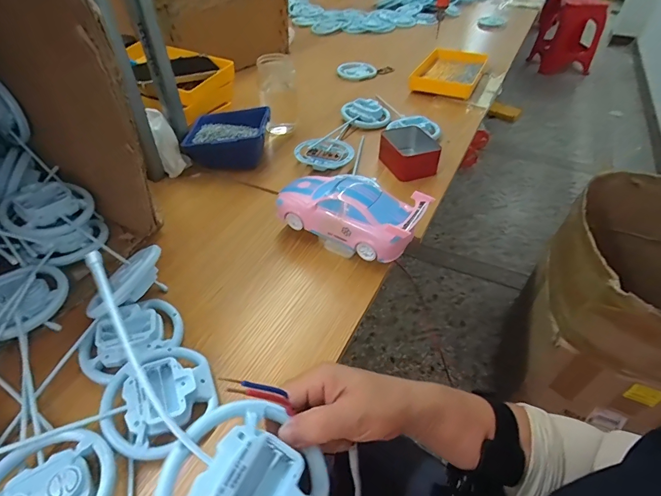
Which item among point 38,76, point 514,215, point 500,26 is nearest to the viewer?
point 38,76

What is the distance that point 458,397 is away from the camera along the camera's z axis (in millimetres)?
321

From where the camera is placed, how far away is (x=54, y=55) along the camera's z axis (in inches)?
16.73

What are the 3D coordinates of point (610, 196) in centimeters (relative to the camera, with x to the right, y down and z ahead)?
(72.8, -13.4, 100.3)

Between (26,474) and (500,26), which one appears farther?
(500,26)

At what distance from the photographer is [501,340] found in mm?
1263

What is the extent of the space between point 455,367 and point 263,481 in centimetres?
108.4

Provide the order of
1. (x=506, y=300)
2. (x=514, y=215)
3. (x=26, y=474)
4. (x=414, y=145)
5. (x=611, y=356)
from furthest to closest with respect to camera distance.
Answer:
(x=514, y=215) > (x=506, y=300) > (x=611, y=356) > (x=414, y=145) > (x=26, y=474)

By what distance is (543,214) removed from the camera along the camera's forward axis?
166.3cm

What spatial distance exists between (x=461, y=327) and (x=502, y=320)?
14.5cm

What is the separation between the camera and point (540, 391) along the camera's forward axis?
945 millimetres

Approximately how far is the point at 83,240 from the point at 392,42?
1035 mm

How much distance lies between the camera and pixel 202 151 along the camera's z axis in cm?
64.3

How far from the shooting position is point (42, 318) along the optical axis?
17.09 inches

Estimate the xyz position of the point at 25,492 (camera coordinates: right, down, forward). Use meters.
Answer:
(-0.243, 0.195, 0.308)

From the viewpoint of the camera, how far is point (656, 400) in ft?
2.626

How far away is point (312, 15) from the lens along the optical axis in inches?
48.13

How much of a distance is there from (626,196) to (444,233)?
0.655m

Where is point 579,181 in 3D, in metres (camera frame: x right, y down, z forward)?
(1.118, -0.298, 1.732)

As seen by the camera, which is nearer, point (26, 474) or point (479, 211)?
point (26, 474)

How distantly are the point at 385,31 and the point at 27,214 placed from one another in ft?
3.309

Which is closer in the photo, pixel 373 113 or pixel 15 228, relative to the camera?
pixel 15 228

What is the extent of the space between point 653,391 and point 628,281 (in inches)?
18.07
